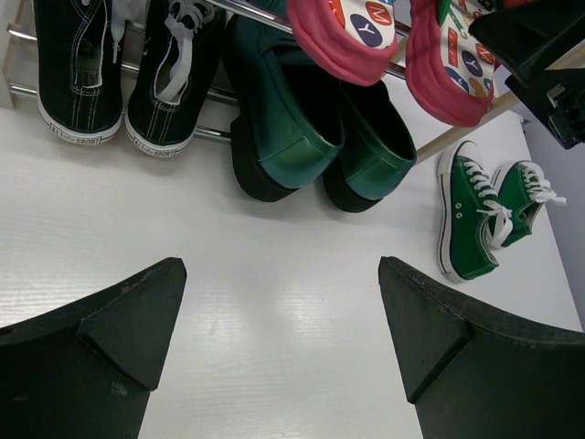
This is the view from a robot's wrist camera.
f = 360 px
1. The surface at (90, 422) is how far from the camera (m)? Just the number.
0.084
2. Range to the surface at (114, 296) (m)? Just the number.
0.099
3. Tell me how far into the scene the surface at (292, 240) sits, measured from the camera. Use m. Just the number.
0.431
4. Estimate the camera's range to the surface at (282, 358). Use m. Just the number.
0.379
